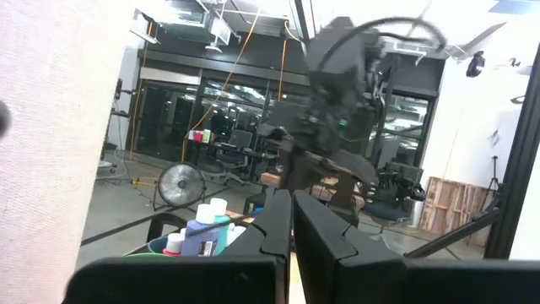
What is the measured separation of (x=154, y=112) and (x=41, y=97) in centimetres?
502.8

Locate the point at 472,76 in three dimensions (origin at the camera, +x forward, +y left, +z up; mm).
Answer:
(3527, -2625, 1024)

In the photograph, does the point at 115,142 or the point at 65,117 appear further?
the point at 115,142

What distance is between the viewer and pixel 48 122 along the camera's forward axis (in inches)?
4.45

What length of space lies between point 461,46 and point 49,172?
4567mm

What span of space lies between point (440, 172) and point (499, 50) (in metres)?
1.711

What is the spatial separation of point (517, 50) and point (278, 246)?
4.676m

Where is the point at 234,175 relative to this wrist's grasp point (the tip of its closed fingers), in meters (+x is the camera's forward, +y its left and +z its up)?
(4.486, 0.643, -0.321)

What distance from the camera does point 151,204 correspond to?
333.0 centimetres

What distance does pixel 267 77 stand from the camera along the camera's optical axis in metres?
4.385

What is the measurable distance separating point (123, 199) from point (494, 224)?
11.640 feet

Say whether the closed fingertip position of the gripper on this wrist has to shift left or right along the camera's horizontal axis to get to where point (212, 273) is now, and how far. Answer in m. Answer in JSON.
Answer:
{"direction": "left", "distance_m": 0.018}

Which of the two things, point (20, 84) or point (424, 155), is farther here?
point (424, 155)

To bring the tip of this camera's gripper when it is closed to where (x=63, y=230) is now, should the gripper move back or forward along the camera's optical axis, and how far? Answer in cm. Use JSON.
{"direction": "forward", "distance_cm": 2.8}

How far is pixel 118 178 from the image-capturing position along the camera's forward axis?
3784 mm

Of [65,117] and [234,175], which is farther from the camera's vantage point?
[234,175]

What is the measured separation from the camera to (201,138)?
458.8cm

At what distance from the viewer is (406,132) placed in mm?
3842

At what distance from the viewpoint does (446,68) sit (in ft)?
11.756

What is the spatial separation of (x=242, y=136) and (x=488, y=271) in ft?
14.777

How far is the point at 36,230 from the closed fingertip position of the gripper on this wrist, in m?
0.117

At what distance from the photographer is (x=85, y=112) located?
0.130 metres

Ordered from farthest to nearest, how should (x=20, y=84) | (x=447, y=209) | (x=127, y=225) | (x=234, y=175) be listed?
1. (x=234, y=175)
2. (x=447, y=209)
3. (x=127, y=225)
4. (x=20, y=84)

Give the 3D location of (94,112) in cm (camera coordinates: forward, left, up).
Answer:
(13.7, 8.9, 2.1)

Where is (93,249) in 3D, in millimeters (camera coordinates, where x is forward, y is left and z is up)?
(2127, 1405, -743)

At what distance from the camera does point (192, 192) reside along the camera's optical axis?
11.342ft

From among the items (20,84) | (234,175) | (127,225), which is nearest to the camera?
(20,84)
